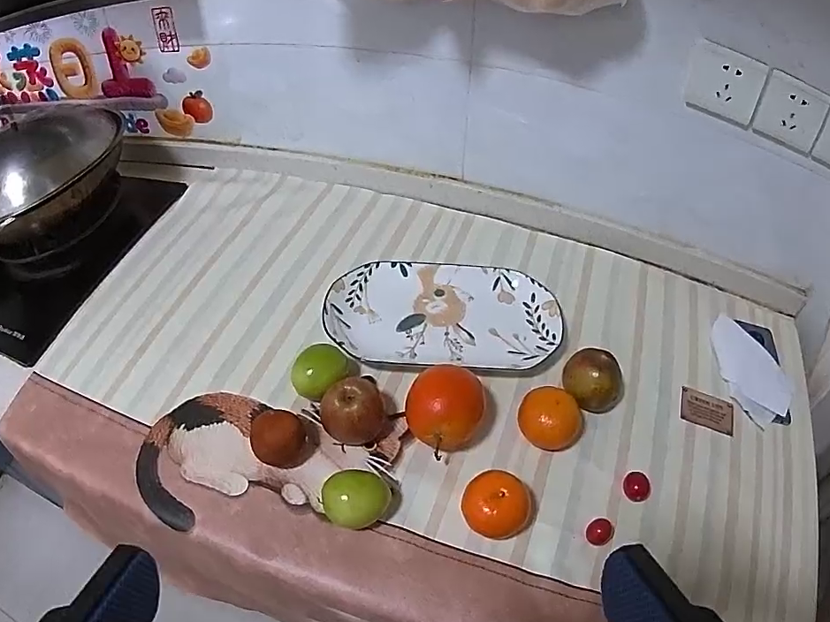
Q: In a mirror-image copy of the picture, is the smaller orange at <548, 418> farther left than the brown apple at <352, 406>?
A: yes
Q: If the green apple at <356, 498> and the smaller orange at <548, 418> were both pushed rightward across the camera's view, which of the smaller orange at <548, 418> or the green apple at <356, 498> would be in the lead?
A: the smaller orange
